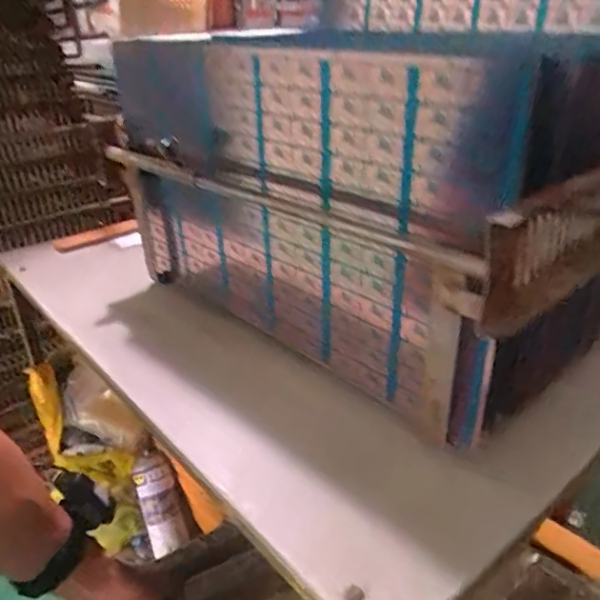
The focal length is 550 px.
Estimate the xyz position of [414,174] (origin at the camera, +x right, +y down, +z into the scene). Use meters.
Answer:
(0.084, -0.091, 0.403)

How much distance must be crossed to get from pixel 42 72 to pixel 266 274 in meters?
0.759

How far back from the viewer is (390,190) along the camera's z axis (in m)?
0.425

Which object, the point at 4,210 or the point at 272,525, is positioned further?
the point at 4,210

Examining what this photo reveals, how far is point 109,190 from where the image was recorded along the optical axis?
1079 millimetres

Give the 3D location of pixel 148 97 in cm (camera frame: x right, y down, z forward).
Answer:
(-17.9, -23.8, 64.9)

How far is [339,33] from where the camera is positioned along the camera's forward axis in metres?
0.791

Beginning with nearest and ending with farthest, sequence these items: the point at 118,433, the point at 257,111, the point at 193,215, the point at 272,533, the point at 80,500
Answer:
the point at 272,533, the point at 257,111, the point at 80,500, the point at 193,215, the point at 118,433

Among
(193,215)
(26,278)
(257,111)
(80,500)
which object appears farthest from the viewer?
(26,278)

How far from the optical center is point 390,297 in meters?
0.465

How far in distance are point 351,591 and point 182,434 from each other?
0.199m

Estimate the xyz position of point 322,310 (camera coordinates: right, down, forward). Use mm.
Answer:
(22, 10, 544)

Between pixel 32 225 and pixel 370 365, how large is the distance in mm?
811

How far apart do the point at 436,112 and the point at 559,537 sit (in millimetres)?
892

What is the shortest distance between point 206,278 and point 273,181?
203 millimetres

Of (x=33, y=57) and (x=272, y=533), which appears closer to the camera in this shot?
(x=272, y=533)

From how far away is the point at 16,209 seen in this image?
1054 mm

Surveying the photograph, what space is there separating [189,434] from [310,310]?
17.0cm

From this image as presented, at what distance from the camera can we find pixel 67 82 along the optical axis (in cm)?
104.4

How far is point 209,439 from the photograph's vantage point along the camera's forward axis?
47.7cm

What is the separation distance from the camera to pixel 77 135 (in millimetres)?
1052

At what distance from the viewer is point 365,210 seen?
1.539ft

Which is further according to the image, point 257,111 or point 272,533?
point 257,111
